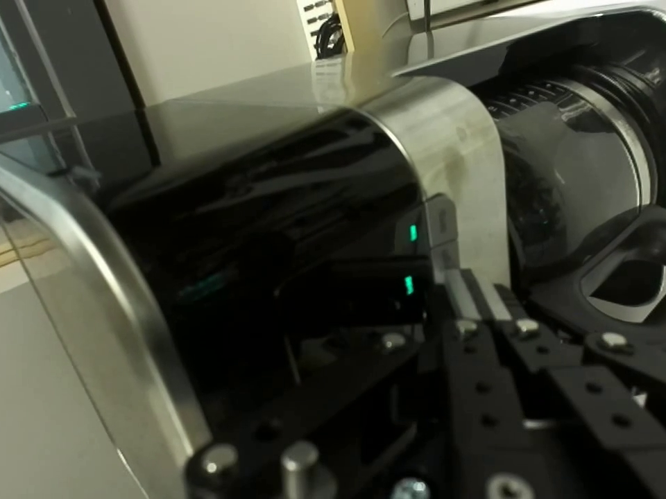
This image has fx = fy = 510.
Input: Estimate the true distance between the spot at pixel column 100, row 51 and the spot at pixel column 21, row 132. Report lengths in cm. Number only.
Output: 10.5
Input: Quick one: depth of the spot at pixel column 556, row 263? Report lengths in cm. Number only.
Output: 25.8
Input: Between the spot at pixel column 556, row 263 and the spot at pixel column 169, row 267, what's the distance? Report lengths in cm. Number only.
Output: 20.8
